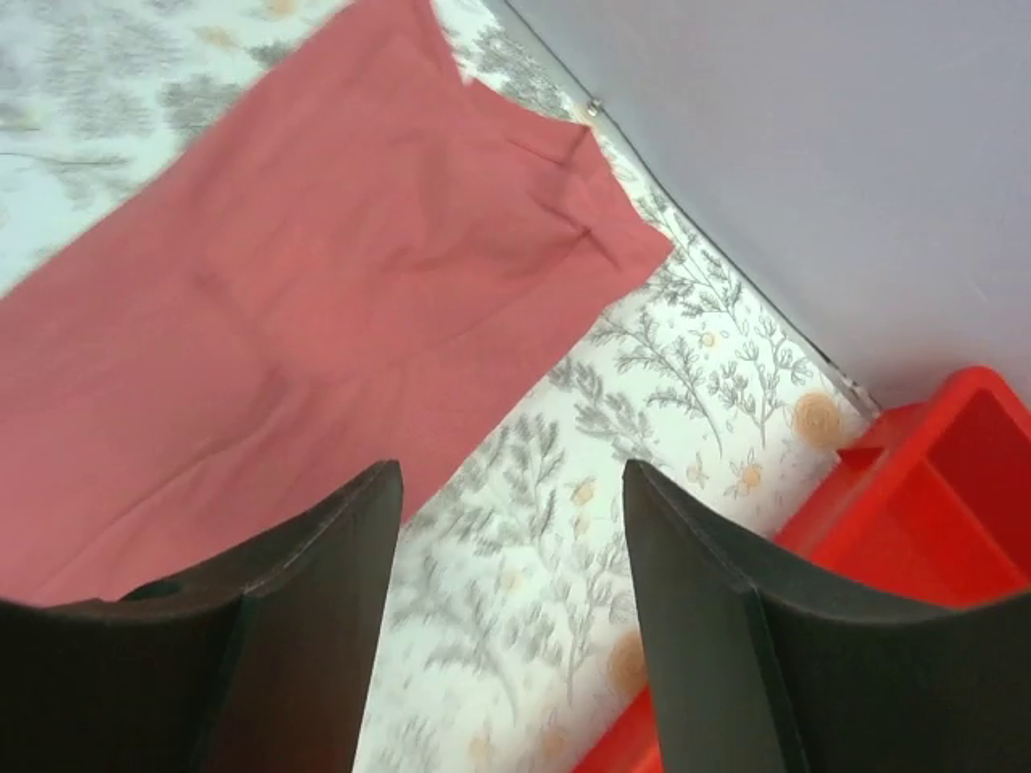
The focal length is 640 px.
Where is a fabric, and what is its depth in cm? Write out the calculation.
Location: (248, 338)
Edge pixels: (147, 189), (417, 507)
Size in pixels = sqrt((417 - 147)^2 + (507 - 189)^2) = 417 px
Actual size ≈ 22.9 cm
Distance = focal length * actual size / size in pixels = 640 * 22.9 / 417 = 35.1 cm
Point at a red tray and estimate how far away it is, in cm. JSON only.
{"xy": [919, 511], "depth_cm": 42.8}
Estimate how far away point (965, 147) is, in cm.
28.7
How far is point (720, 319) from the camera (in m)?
0.42
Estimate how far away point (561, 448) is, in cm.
38.2
